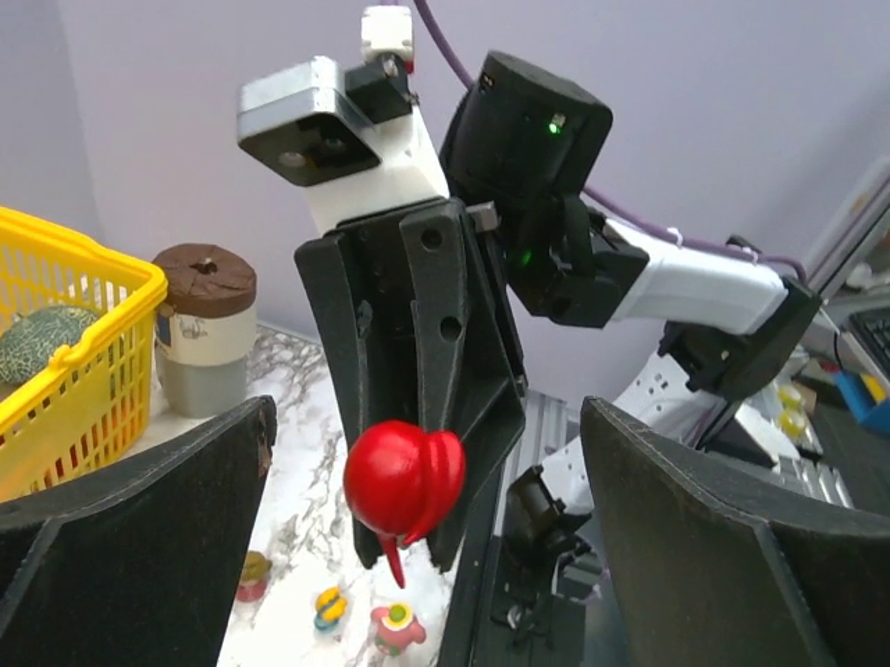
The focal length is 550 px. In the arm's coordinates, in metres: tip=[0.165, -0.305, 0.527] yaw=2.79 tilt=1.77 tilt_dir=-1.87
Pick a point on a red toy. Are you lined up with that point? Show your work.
Red toy: at (403, 475)
Spot straight below the gripper: (415, 444)
Error right in the image ≈ -0.002 m
Error up in the image ≈ -0.009 m
Image right, in the arm's axes = (cos(yaw), sin(yaw)) = (cos(2.79), sin(2.79)) = (-0.939, 0.344)
Image up, in the arm's axes = (-sin(yaw), cos(yaw)) = (-0.344, -0.939)
Move = error right × image right + error up × image up = -0.002 × (-0.939, 0.344) + (-0.009) × (-0.344, -0.939) = (0.005, 0.008) m
Goal = tip + move = (0.165, -0.305) + (0.005, 0.008) = (0.170, -0.297) m
Length of the move = √(0.005² + 0.008²) = 0.009 m
Lined up (within 0.02 m)? 0.009 < 0.02, so yes
